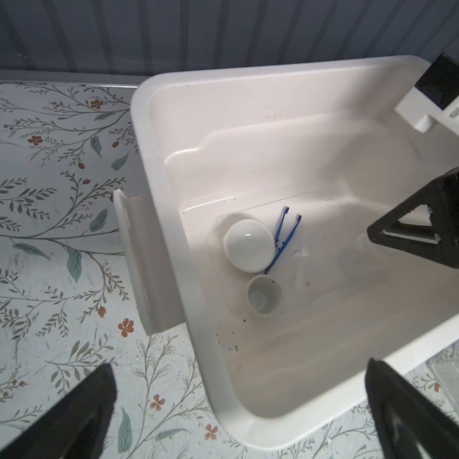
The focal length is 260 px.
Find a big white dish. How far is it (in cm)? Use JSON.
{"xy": [249, 246], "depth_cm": 32.4}
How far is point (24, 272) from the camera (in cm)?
28.0
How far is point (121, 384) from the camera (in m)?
0.264
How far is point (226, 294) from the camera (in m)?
0.316
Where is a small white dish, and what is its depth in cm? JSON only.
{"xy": [264, 294], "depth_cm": 29.5}
